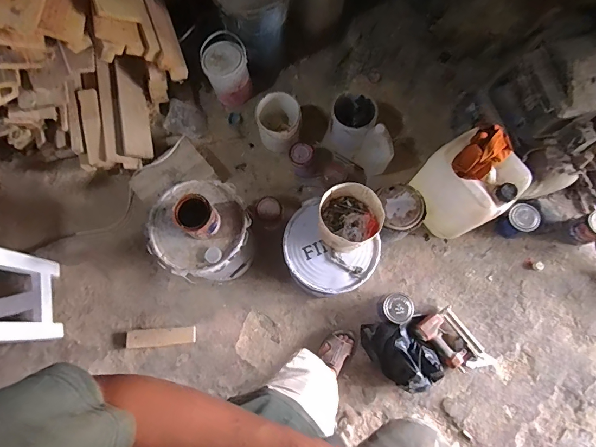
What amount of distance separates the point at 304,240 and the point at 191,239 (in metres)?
0.359

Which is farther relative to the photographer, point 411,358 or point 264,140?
point 264,140

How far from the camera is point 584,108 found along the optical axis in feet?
3.688

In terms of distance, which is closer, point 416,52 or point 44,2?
point 44,2

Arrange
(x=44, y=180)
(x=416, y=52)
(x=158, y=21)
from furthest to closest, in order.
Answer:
(x=416, y=52) → (x=44, y=180) → (x=158, y=21)

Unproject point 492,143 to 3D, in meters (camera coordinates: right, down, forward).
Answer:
(0.586, -0.241, 1.084)

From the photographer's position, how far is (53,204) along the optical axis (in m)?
1.646

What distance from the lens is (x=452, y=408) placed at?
1343 millimetres

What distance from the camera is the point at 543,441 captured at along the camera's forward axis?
1.314 m

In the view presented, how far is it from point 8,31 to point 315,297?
1353 mm

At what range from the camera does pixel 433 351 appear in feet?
4.493

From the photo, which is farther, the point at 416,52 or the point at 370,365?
the point at 416,52

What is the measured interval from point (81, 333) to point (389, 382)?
1233mm

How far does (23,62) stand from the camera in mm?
1265

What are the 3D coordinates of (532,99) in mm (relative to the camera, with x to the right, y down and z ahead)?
(789, -418, 1210)

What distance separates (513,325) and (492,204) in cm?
61.2

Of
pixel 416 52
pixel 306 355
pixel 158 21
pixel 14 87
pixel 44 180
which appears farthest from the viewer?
pixel 416 52

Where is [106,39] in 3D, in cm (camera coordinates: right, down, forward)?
(-68.3, -65.7, 128.7)

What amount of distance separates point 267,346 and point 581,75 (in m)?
1.381

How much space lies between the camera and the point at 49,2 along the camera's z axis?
1158 millimetres

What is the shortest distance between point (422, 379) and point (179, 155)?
128.3cm

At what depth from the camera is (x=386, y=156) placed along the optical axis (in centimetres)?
138.3

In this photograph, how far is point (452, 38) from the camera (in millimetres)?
1814
